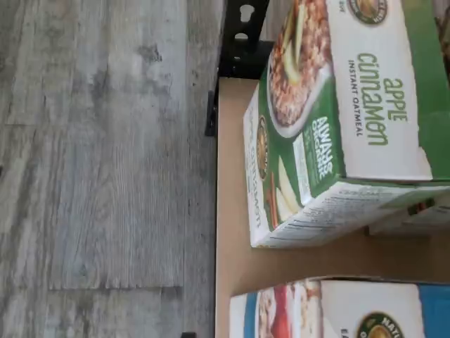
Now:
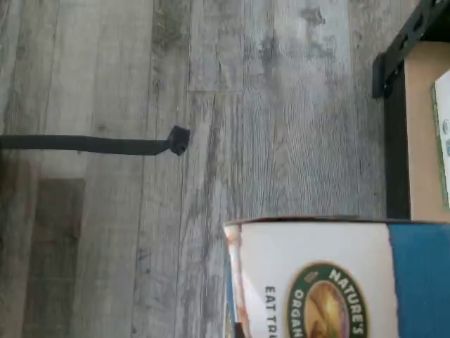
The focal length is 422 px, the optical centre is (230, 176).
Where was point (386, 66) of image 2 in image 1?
[210, 103]
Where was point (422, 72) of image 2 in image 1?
[234, 109]
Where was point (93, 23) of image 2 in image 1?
out of view
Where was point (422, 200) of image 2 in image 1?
[227, 239]
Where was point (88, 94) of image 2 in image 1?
out of view
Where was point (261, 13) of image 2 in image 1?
[95, 48]
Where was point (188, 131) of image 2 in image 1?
[1, 168]
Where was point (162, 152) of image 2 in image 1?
out of view
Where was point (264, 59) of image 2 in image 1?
[95, 93]
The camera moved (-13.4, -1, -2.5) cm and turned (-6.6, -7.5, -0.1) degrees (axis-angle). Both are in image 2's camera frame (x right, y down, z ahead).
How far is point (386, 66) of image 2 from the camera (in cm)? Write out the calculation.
In image 1: (210, 103)
Lens distortion: small
With the camera's turn undone = (210, 103) rotated by (6.6, 7.5, 0.1) degrees = (266, 51)
Parallax in x = 266 − 386 = -120 px
Pixels from centre = 266 − 230 = 36 px
Depth = (focal length × move right − pixels from centre × move ahead) ÷ parallax = (422 × (-13.4) − 36 × (-2.5)) ÷ (-120) = (-5654.8 − (-90)) ÷ (-120) = -5564.8 ÷ (-120) = 46.4 cm
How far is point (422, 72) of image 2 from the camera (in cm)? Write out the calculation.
In image 1: (234, 109)
Lens distortion: small
With the camera's turn undone = (234, 109) rotated by (6.6, 7.5, 0.1) degrees = (291, 57)
Parallax in x = 291 − 422 = -131 px
Pixels from centre = 291 − 230 = 61 px
Depth = (focal length × move right − pixels from centre × move ahead) ÷ parallax = (422 × (-13.4) − 61 × (-2.5)) ÷ (-131) = (-5654.8 − (-152.5)) ÷ (-131) = -5502.3 ÷ (-131) = 42.0 cm
